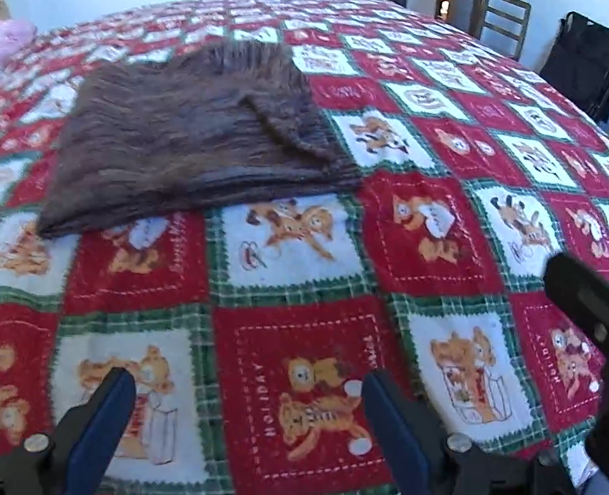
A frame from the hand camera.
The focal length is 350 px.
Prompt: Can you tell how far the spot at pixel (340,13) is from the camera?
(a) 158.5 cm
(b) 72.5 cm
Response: b

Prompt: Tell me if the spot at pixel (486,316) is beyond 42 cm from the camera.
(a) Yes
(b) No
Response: b

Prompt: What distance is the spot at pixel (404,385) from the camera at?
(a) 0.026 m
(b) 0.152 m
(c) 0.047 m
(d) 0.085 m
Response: b

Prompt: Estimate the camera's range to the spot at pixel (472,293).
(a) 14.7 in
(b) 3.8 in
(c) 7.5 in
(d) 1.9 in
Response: c

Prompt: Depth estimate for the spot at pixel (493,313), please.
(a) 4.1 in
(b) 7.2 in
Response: b

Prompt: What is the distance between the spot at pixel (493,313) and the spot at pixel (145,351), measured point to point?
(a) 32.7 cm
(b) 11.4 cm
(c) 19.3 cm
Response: c

